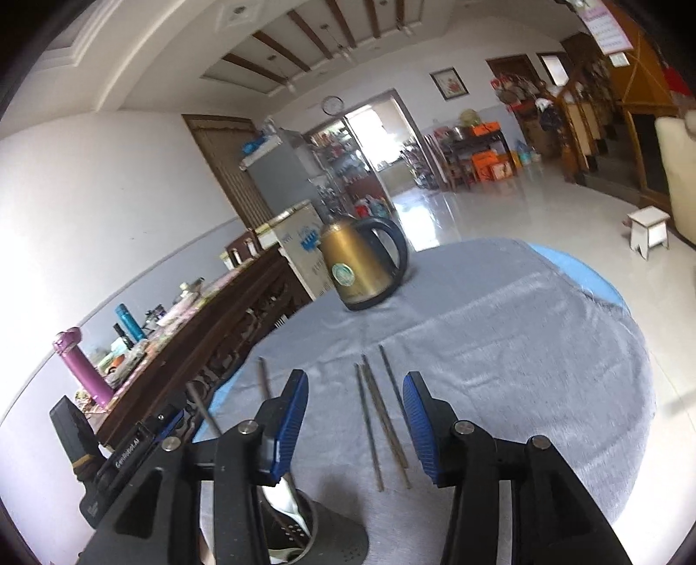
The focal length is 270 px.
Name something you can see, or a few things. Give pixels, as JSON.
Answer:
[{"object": "dark perforated utensil holder", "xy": [300, 535]}]

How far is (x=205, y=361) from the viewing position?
24.14 inches

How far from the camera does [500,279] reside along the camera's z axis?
0.446m

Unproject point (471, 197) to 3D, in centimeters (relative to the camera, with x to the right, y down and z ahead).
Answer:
(152.6, -140.8, 301.4)

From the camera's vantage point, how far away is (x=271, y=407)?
0.091 m

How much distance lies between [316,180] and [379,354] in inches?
119.69

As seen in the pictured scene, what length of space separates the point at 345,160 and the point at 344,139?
0.388m

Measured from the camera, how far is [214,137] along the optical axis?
232.3 centimetres

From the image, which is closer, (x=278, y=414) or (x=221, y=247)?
(x=278, y=414)

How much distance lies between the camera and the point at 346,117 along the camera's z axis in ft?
12.109

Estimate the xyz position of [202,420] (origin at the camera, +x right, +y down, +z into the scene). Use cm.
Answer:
(-36.9, 28.0, 53.5)

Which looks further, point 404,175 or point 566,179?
point 404,175

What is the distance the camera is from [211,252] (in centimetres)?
196.4

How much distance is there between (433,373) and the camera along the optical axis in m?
0.356

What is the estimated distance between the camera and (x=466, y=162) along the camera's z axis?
343.2cm

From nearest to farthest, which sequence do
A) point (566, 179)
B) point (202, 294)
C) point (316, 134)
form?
point (202, 294) < point (566, 179) < point (316, 134)

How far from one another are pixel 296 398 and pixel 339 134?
4.829 m

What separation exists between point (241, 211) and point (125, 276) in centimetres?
153.1
